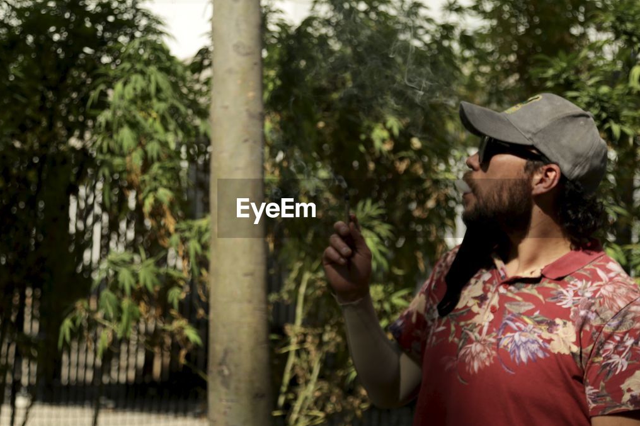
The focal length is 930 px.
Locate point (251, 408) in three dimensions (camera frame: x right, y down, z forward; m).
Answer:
(-0.17, 0.50, 2.37)

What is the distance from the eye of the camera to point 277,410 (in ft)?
15.7

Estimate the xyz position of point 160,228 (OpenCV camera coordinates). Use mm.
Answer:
(-724, 71, 4223)

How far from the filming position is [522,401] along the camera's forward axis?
5.71 feet

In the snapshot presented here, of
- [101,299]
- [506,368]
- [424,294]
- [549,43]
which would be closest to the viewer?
[506,368]

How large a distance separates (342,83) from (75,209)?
4.74 ft

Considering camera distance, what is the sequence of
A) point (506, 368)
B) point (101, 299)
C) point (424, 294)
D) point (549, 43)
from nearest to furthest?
point (506, 368), point (424, 294), point (101, 299), point (549, 43)

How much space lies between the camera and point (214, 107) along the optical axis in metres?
2.39

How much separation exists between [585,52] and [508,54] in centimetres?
115

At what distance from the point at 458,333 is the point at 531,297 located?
18 cm

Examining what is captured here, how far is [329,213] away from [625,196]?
128cm

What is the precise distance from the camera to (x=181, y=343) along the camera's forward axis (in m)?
4.59

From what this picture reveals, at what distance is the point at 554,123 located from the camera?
6.23 feet

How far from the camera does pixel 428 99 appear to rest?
410 centimetres

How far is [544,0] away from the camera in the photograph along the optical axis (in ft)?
15.9

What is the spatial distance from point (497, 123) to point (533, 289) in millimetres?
361

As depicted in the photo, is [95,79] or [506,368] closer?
[506,368]

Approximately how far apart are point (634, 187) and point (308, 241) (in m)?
1.45

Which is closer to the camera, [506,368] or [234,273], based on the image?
[506,368]

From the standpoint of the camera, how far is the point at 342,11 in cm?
419

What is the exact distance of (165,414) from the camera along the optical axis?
26.1 feet

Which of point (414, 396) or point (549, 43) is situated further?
point (549, 43)

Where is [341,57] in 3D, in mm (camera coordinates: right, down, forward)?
(95, -696, 4148)
